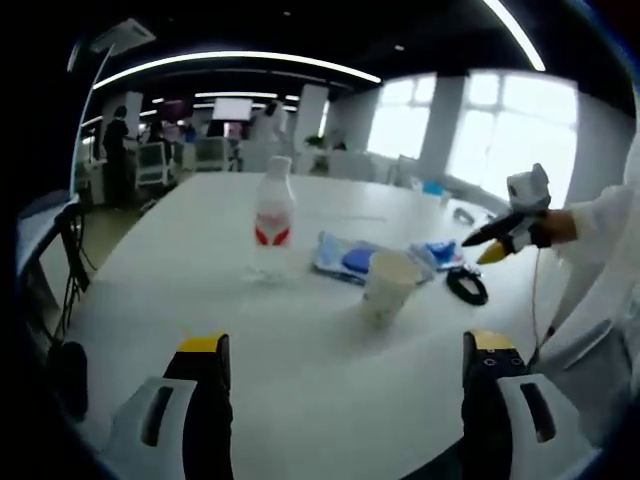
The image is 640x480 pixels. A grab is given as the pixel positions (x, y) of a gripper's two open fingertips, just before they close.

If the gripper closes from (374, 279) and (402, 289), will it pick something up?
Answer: No

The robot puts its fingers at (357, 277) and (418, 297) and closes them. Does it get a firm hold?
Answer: Yes

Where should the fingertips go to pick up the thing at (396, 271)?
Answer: [[357, 273], [419, 297]]

